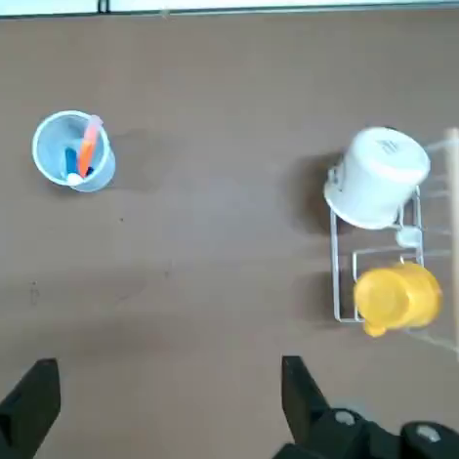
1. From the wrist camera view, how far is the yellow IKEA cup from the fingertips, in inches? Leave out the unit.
13.1
